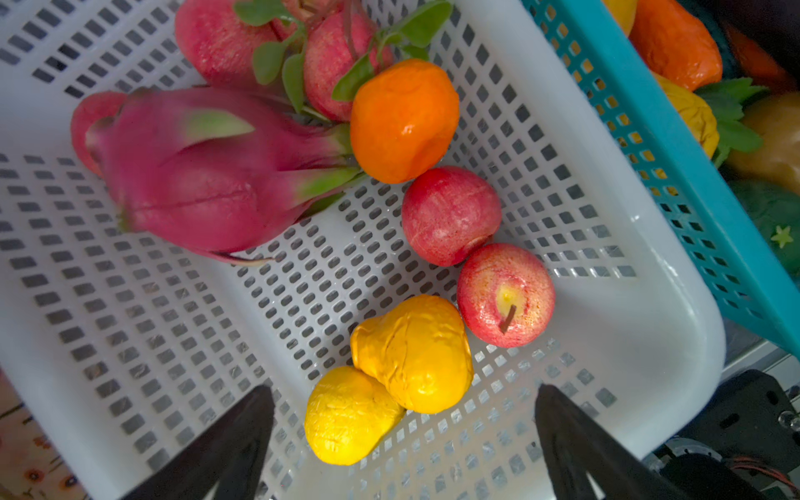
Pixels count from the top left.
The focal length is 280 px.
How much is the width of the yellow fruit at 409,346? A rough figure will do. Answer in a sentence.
To grasp the yellow fruit at 409,346, the gripper must open about 6 cm.
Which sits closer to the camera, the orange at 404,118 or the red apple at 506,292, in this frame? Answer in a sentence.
Depth-wise, of the orange at 404,118 and the red apple at 506,292, the nearer is the orange.
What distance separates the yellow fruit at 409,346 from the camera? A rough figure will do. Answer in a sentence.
The yellow fruit at 409,346 appears at a camera distance of 15 cm.
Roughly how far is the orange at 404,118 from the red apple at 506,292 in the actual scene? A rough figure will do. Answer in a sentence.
The red apple at 506,292 lies at a distance from the orange at 404,118 of about 11 cm.
